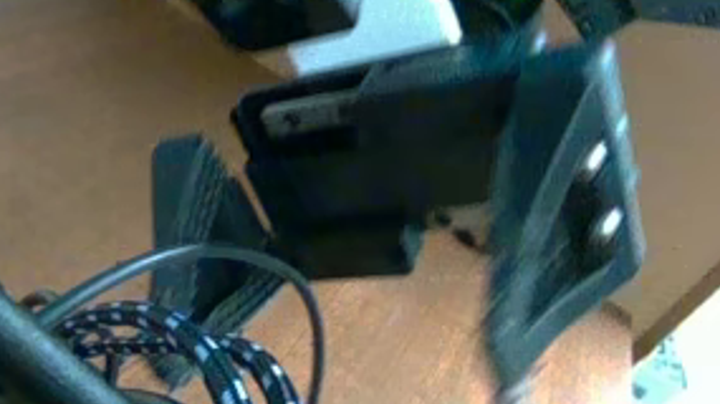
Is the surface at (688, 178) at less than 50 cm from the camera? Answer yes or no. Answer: no
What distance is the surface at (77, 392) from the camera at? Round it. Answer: 0.09 m, roughly.
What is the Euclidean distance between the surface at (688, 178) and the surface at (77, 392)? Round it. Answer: Just about 0.94 m.
